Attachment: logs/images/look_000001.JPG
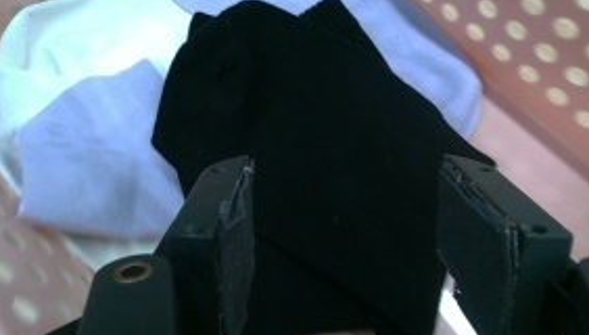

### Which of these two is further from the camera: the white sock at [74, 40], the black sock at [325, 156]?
white sock

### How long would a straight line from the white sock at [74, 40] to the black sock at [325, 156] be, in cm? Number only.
14.5

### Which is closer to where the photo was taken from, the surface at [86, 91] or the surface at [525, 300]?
surface at [525, 300]

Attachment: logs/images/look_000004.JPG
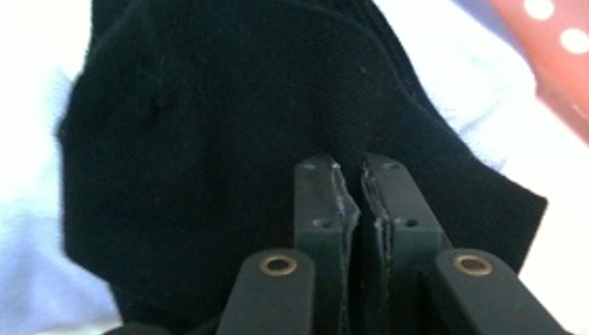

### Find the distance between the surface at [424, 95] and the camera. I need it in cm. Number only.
13.5

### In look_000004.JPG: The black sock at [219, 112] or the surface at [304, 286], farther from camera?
black sock at [219, 112]

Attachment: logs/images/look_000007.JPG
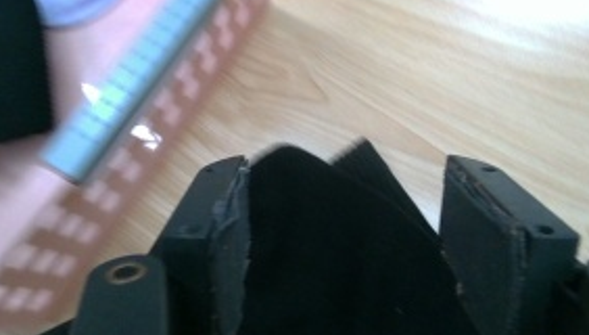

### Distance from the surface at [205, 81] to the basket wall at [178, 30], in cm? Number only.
7.0

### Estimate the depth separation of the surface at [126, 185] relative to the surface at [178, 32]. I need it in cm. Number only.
4.9

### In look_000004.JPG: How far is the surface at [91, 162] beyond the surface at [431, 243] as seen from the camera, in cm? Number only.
3.9

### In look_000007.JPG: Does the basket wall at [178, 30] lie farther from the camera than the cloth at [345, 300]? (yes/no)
no

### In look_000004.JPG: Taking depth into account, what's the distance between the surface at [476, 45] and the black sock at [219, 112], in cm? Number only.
8.8

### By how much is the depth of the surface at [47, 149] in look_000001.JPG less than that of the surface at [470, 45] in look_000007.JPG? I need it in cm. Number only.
4.5

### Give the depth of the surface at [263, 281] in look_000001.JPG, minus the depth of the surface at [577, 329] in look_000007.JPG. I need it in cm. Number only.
12.1

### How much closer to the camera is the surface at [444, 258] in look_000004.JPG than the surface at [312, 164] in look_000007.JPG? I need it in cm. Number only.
14.6

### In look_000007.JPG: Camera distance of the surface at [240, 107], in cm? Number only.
22.6

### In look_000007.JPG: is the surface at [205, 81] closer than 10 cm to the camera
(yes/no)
no

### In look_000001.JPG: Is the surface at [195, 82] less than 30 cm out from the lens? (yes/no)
yes

